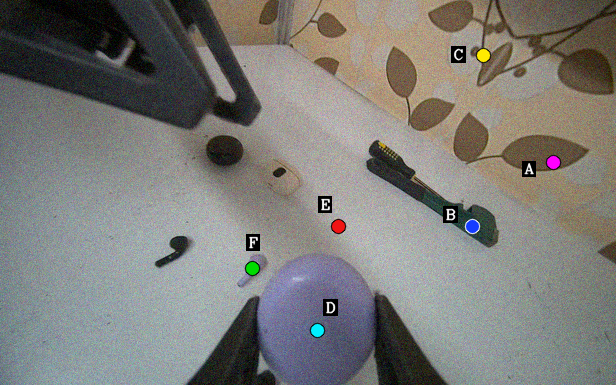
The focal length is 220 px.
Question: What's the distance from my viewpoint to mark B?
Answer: approximately 335 millimeters

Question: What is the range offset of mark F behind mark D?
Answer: approximately 134 millimeters

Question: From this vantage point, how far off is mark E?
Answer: approximately 287 millimeters

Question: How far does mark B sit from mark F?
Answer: approximately 328 millimeters

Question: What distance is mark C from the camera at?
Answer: approximately 434 millimeters

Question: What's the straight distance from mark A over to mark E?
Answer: approximately 464 millimeters

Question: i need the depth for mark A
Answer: approximately 422 millimeters

